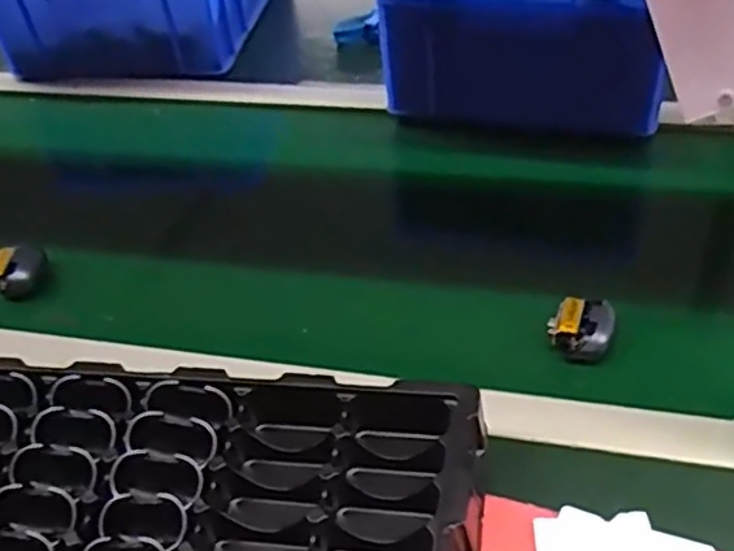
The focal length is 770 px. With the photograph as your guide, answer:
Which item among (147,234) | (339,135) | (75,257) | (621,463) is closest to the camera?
(621,463)

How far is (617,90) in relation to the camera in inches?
30.00

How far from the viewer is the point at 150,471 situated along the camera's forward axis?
474mm

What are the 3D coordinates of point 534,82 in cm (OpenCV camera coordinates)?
(16.7, -18.5, 78.9)

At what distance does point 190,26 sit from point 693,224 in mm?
607

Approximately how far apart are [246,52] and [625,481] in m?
0.736

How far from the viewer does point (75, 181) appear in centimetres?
101.5

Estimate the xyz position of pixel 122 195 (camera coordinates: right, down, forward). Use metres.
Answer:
(-0.322, -0.099, 1.057)

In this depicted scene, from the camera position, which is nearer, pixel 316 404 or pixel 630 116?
pixel 316 404

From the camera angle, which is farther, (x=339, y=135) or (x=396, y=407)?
(x=339, y=135)

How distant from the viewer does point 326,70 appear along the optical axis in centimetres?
101.8

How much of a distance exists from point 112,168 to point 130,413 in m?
0.557

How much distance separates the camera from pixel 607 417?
514mm

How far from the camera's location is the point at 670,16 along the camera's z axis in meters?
0.394

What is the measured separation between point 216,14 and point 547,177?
0.426 meters

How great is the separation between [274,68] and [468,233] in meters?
0.323

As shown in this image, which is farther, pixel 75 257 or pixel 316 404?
pixel 75 257

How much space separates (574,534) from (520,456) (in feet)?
0.234

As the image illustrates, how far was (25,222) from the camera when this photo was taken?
1076mm

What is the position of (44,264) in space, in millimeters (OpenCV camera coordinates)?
(-280, -6, 690)

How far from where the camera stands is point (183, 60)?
0.992m

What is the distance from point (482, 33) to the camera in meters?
0.765

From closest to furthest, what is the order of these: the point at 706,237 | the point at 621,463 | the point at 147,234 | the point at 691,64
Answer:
the point at 691,64 → the point at 621,463 → the point at 706,237 → the point at 147,234
